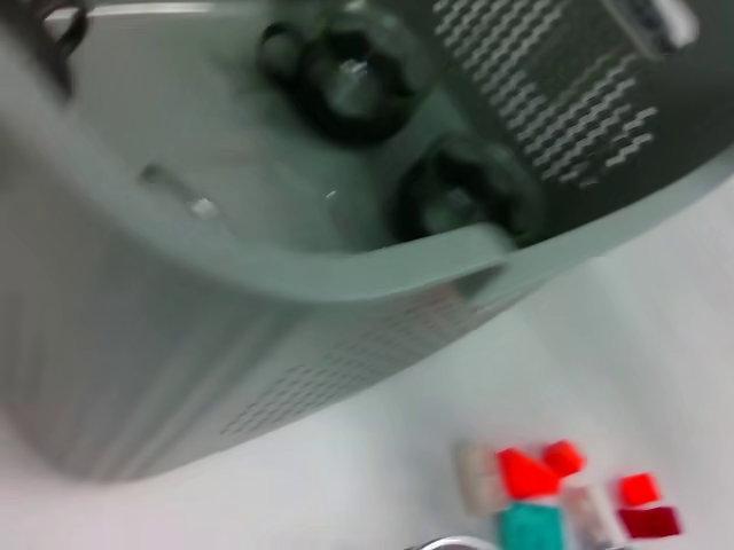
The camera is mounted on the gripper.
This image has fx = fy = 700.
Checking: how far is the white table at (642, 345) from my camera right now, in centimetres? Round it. 47 cm
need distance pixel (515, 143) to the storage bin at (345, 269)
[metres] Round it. 0.38 m
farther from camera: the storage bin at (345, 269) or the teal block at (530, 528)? the teal block
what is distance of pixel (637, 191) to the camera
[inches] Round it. 16 in
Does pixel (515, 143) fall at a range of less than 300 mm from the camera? nope
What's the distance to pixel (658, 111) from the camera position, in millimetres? 395 mm
